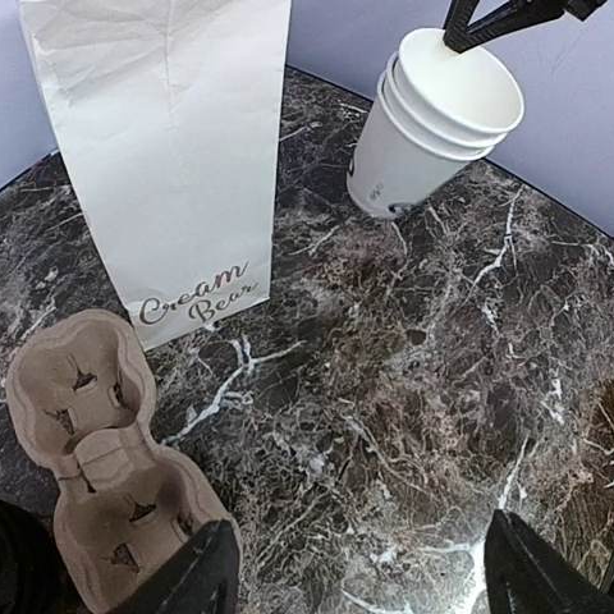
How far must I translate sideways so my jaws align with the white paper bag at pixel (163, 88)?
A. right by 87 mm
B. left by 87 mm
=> B
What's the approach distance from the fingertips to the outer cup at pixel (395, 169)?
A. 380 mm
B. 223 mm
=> B
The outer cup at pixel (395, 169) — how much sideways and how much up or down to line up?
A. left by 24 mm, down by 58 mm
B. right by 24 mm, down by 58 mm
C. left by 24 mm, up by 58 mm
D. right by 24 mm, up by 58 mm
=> D
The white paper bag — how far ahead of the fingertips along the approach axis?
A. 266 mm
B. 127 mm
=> B
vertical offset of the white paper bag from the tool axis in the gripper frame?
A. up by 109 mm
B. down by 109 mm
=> A
